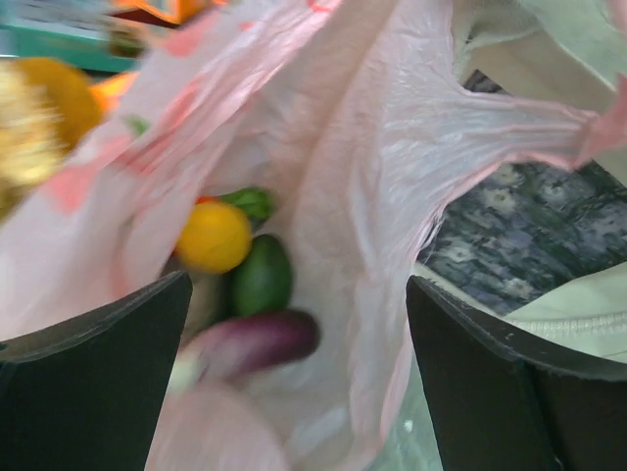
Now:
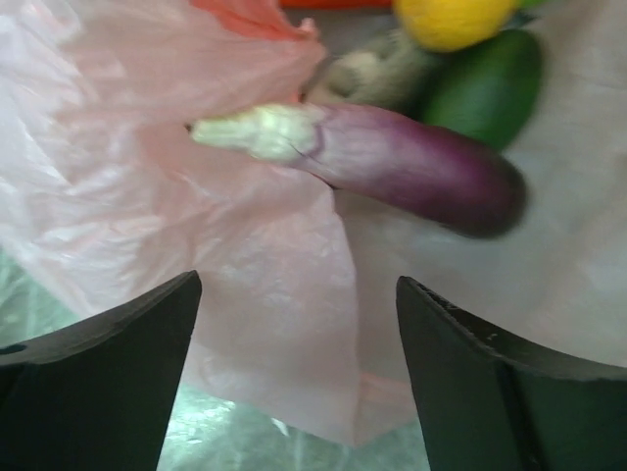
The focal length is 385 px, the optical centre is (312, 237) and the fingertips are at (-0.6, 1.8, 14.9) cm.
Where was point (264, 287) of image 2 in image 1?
out of view
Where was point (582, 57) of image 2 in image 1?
[300, 247]
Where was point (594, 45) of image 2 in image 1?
[301, 241]
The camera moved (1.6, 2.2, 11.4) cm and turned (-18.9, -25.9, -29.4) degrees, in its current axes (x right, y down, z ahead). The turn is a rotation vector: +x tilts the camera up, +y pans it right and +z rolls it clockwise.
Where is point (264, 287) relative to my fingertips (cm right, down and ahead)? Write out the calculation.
In image 1: out of view, so can't triangulate
Depth by eye: about 15.1 cm
Right of the camera = (x - centre x) * depth / focal length = (264 - 312) * 15.1 / 385 = -1.9 cm
Down from the camera = (y - centre y) * depth / focal length = (287 - 237) * 15.1 / 385 = 2.0 cm
Offset = (right, down, depth) - fingertips = (-1.9, 2.0, 15.1) - (-0.6, 1.8, 14.9) = (-1.3, 0.2, 0.2) cm
Between the fingers? yes
